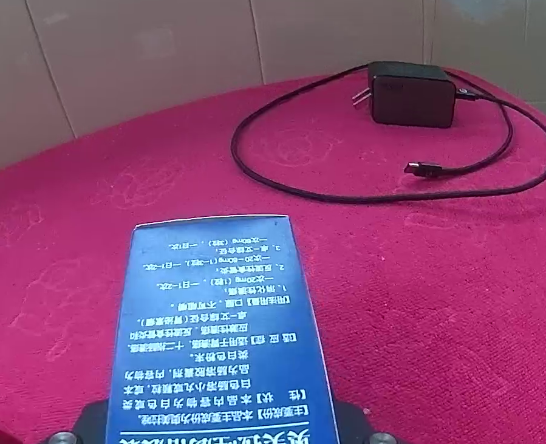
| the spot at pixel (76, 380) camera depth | 13.7 centimetres. |
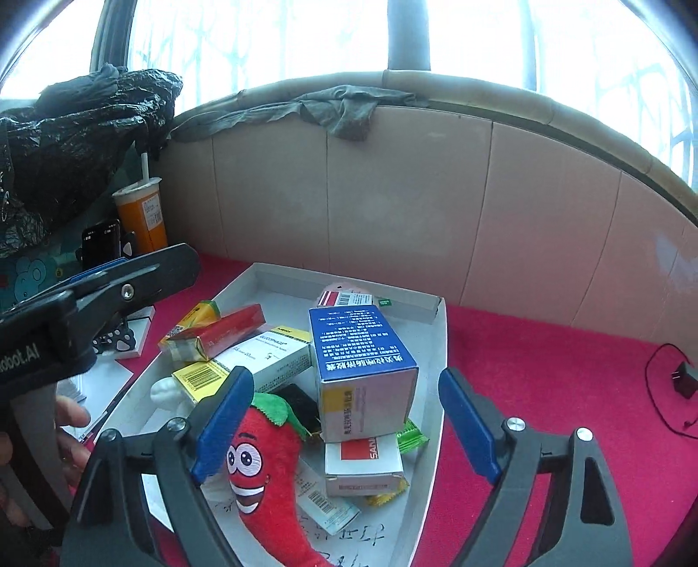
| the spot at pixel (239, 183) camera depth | 36.5 centimetres. |
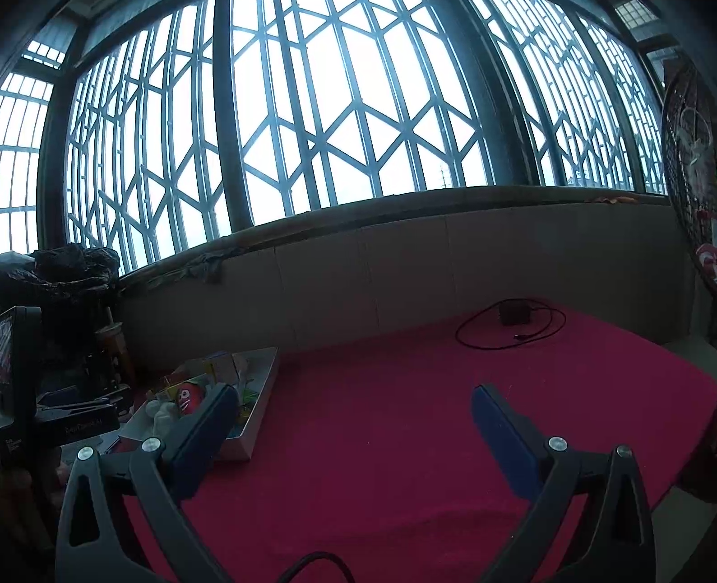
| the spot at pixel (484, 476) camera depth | 21.8 centimetres. |
